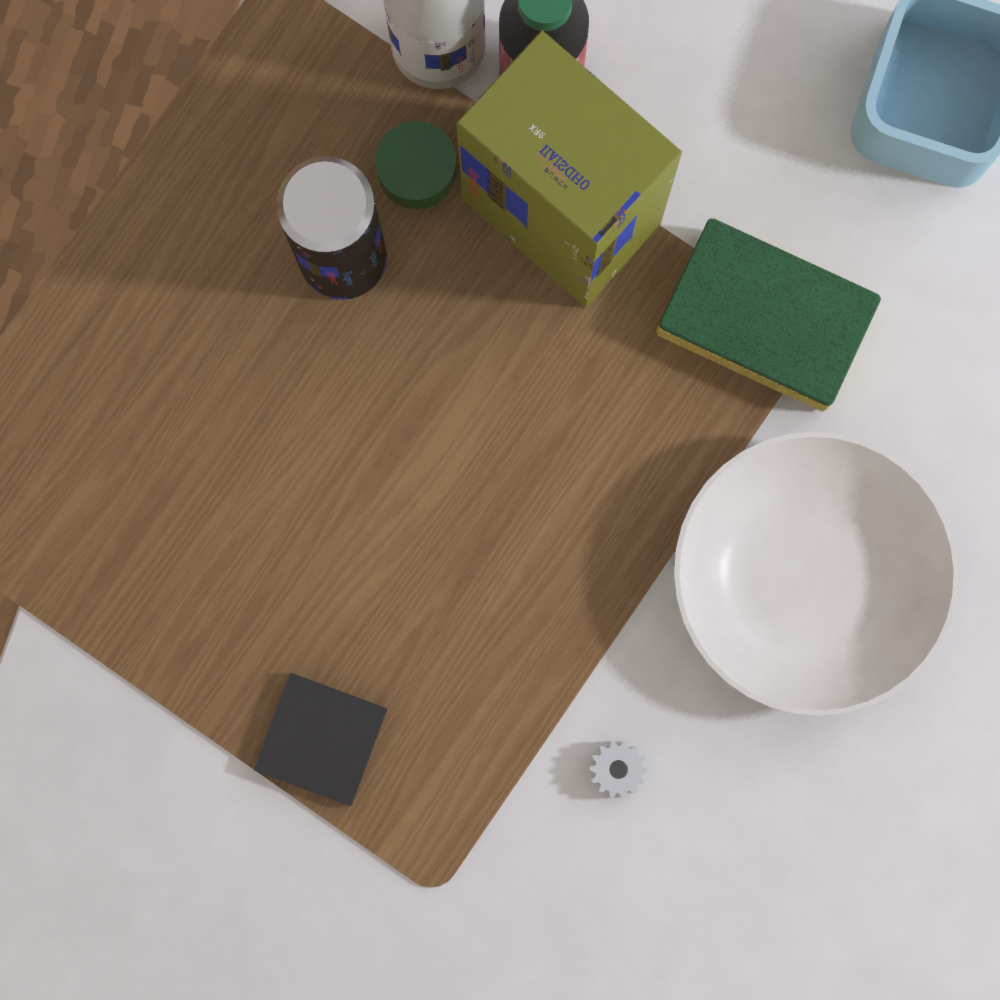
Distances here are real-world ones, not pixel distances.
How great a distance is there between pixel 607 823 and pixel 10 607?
33.20 inches

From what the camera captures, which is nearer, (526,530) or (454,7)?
(454,7)

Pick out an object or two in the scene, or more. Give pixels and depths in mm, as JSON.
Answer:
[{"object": "bowl", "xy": [816, 573], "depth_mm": 1265}, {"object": "cylinder", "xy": [416, 164], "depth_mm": 1273}]

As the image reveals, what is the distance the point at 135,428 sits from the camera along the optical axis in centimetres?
127.8

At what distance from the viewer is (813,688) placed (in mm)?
1243

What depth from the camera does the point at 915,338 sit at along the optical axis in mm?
1285

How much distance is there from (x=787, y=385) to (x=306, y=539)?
0.30 m

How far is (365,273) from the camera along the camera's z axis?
1237 millimetres

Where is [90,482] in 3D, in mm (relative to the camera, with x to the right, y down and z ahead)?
(-244, -10, 1274)

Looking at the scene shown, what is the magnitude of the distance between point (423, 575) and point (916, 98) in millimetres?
416

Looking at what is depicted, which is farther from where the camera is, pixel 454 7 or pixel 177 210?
pixel 177 210

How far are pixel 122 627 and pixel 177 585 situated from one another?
4.1 cm

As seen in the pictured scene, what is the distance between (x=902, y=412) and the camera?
1280 mm

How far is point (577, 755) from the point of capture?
125.7cm

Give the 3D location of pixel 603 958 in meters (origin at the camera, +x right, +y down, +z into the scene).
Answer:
(0.060, 0.267, 1.244)

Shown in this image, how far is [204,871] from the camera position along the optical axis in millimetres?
1250

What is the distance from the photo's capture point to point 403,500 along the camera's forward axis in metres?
1.27
